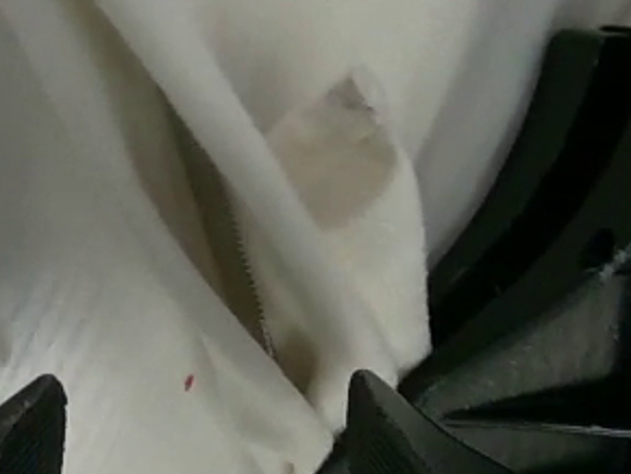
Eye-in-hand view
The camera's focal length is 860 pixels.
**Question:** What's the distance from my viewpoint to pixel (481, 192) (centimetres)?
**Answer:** Looks like 21 cm.

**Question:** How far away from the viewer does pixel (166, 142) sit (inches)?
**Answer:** 6 in.

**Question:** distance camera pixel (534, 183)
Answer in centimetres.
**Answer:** Looks like 20 cm.

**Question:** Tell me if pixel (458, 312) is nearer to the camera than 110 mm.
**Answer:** no

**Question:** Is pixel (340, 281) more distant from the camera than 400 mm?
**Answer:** no

